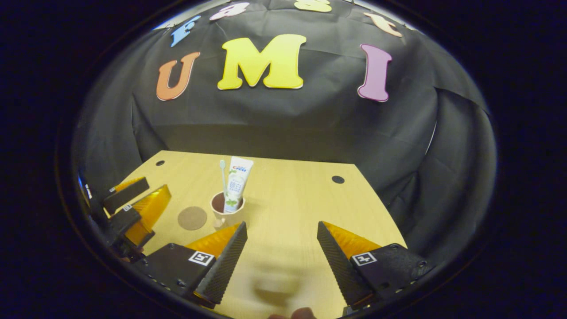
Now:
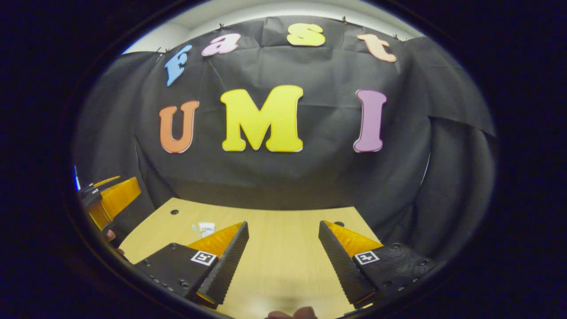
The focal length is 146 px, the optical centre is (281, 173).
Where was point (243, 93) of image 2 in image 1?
[245, 40]
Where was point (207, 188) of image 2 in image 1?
[197, 132]
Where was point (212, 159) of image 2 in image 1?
[205, 101]
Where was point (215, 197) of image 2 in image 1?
[205, 143]
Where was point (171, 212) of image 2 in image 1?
[156, 164]
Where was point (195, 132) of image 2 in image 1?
[191, 77]
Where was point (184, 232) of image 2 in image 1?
[168, 181]
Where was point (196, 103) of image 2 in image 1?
[197, 53]
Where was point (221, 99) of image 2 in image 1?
[223, 46]
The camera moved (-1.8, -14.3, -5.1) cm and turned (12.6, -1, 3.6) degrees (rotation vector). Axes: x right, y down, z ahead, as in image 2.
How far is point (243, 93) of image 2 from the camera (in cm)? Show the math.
In image 1: (245, 40)
Lens distortion: too large to triangulate
Estimated depth ≈ 49.7 cm
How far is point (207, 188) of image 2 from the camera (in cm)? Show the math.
In image 1: (197, 132)
Lens distortion: too large to triangulate
Estimated depth ≈ 66.7 cm
